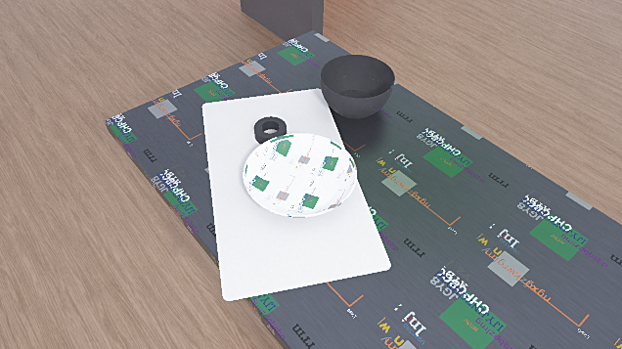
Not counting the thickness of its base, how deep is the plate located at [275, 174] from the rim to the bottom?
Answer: 2.2 centimetres
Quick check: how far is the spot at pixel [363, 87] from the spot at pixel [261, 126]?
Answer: 22.6 centimetres
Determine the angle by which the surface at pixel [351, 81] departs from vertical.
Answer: 34 deg
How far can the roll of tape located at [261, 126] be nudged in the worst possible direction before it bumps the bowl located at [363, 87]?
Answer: 8.5 centimetres
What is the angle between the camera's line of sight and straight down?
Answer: 43 deg
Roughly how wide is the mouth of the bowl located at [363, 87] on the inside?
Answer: 13.1 centimetres
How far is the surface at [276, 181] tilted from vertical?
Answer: 90 deg
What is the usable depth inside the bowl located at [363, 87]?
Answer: 6.3 centimetres
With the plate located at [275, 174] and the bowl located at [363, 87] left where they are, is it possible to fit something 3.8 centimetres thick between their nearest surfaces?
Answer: yes
